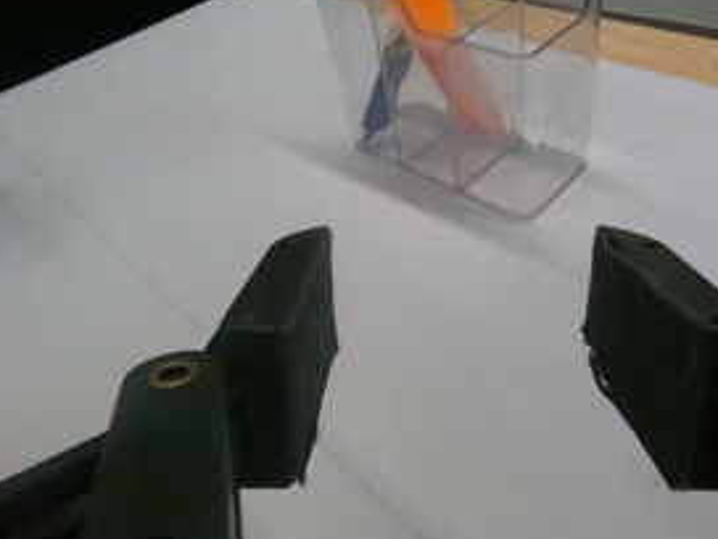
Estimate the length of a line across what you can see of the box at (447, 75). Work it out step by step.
Actual span ≈ 13.4 cm
Edges: (333, 60), (592, 94)
Apparent span = √((592 − 333)² + (94 − 60)²) = 261 px
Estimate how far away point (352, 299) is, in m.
0.255
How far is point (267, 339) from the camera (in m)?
0.071
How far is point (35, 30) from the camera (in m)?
0.849
